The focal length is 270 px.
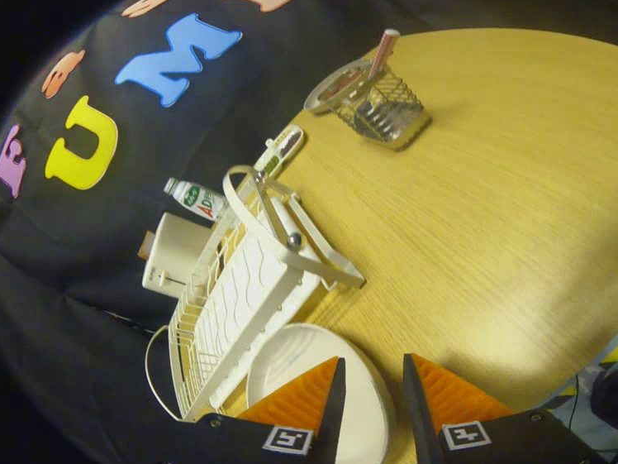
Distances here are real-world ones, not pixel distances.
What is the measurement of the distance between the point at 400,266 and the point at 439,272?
3.7 centimetres

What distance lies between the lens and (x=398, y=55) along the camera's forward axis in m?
0.477

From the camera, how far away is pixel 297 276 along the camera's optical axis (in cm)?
19.0

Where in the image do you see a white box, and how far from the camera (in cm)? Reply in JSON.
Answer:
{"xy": [173, 251], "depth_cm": 48.9}

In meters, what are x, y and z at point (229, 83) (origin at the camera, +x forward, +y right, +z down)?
(0.699, -0.279, -0.521)

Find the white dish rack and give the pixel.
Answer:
(243, 293)

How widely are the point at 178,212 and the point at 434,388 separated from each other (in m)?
0.903

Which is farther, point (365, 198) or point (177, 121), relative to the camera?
point (177, 121)

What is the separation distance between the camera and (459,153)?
221 mm

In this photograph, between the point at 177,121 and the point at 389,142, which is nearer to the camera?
the point at 389,142

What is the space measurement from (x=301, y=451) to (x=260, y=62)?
3.124 feet

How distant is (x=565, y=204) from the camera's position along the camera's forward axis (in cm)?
12.2

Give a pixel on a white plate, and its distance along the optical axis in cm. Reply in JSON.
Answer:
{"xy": [301, 359], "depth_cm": 23.7}

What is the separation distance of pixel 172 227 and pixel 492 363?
24.36 inches

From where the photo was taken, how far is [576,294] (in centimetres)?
9.4

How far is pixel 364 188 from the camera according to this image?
0.302 metres

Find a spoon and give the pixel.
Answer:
(383, 49)

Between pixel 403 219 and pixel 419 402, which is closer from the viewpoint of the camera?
pixel 419 402

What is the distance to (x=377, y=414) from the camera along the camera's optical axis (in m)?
0.147

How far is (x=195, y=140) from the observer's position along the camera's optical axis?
29.50 inches

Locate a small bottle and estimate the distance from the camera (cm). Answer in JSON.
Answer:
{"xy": [197, 198], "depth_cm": 52.3}

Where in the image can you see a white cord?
(148, 377)

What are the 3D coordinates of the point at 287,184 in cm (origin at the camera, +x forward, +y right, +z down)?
(48.5, -4.2, -9.9)
